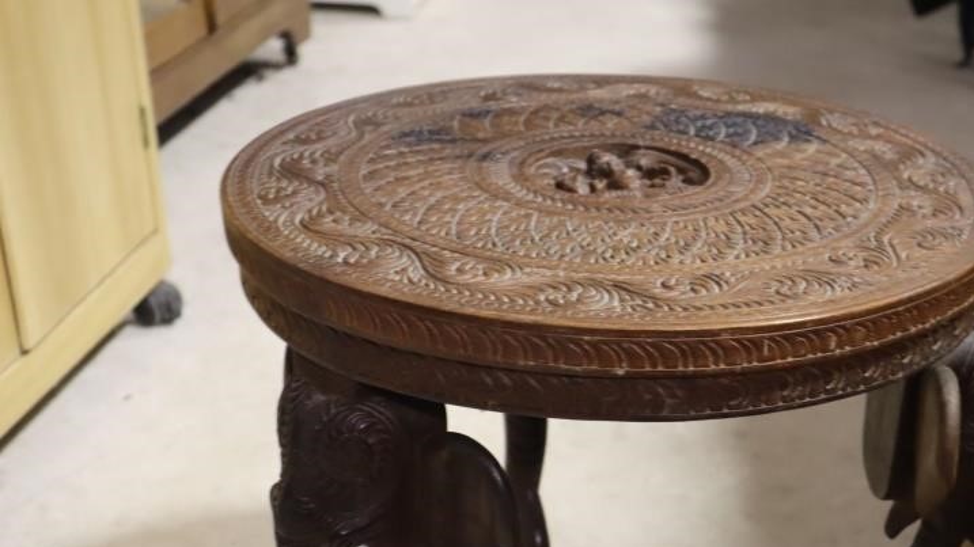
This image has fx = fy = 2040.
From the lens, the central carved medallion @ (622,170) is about 1.46 m away.
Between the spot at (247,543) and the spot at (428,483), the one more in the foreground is the spot at (428,483).
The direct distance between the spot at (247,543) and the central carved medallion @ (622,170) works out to 0.69 m.
